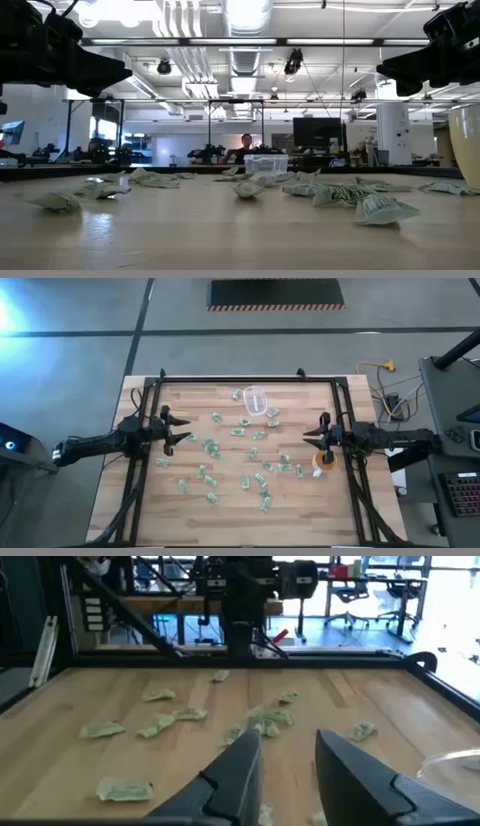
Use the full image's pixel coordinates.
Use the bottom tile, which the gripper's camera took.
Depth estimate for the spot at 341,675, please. 28.4 inches
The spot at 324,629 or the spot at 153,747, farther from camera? the spot at 324,629
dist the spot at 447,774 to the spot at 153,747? 13.5 inches
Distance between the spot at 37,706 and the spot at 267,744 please 14.7 inches
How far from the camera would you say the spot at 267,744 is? 18.2 inches
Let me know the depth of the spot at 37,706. 22.6 inches
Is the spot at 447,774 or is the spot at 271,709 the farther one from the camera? the spot at 271,709
